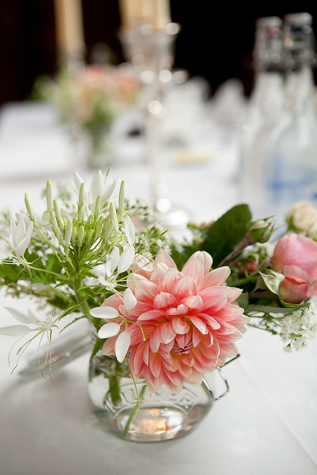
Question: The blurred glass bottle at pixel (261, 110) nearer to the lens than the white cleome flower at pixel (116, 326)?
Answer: no

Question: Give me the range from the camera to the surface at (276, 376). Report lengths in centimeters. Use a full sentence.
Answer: From the viewpoint of this photo, the surface at (276, 376) is 63.8cm away.

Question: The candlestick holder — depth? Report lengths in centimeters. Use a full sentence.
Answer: The candlestick holder sits 104.1cm from the camera.

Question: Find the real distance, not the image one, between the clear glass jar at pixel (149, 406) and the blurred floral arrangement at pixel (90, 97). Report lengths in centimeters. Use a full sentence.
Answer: The distance from the clear glass jar at pixel (149, 406) to the blurred floral arrangement at pixel (90, 97) is 85.4cm.

